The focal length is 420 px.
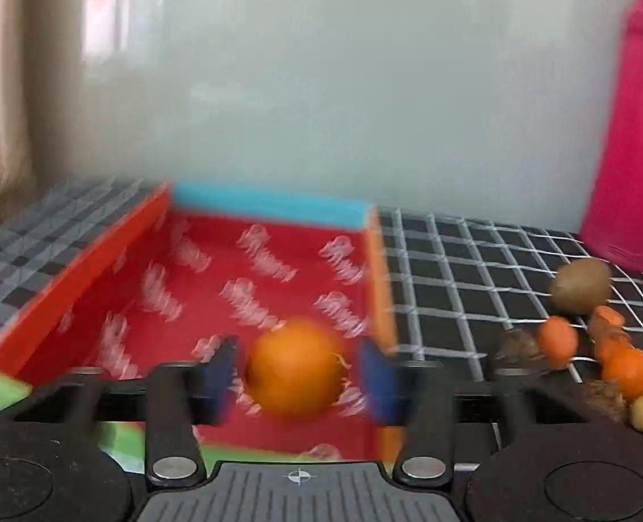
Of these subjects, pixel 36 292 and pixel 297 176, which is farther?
pixel 297 176

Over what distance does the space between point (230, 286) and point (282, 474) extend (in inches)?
10.25

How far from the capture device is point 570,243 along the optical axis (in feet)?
1.526

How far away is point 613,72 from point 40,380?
0.659 metres

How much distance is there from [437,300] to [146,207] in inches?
9.30

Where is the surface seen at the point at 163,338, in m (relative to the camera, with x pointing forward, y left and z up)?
(0.250, 0.098, -0.049)

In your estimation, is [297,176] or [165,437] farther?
[297,176]

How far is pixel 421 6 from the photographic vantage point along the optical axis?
0.420m

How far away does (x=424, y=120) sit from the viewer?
482 millimetres

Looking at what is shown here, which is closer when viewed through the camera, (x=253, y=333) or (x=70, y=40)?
(x=253, y=333)

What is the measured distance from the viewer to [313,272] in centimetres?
34.5

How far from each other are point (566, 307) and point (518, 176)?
9.63 inches

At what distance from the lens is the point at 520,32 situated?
0.420m

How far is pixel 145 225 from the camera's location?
293 mm

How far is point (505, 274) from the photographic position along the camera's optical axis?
383 millimetres

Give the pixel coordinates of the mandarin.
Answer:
[293,376]

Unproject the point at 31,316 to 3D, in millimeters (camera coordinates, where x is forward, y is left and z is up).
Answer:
(166, 137, -28)

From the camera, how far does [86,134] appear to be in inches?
20.28

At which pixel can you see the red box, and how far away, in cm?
[83, 271], 21.4 cm
